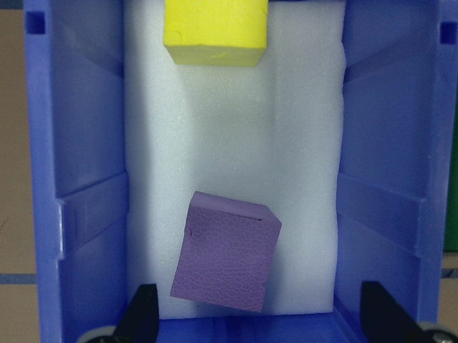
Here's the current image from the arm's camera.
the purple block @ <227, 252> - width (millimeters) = 58
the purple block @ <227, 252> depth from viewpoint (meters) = 0.213
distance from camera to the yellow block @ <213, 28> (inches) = 7.8
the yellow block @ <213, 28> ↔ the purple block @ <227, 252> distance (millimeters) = 139
